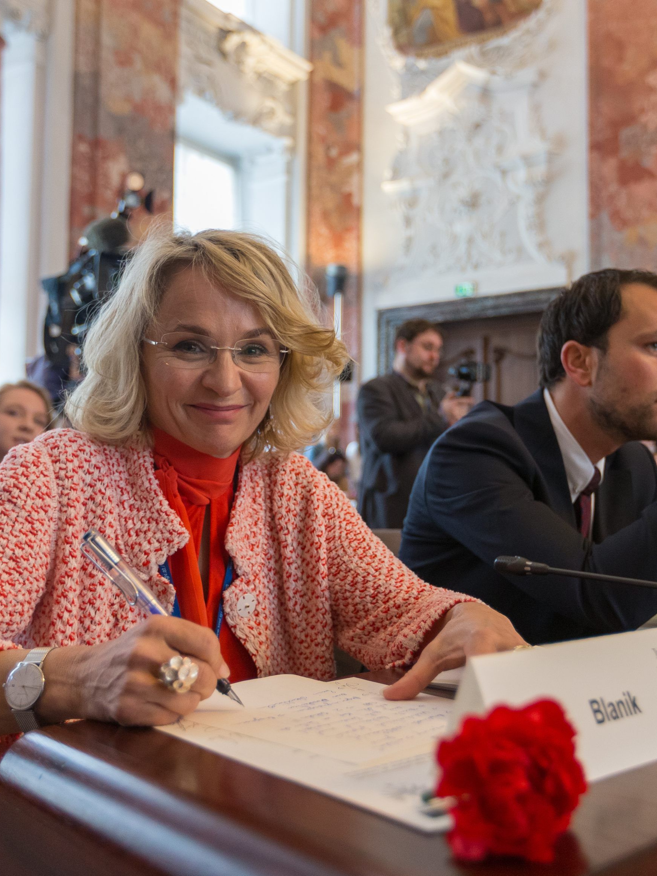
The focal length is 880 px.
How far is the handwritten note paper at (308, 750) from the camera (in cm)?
72.3
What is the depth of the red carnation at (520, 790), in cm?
46.1
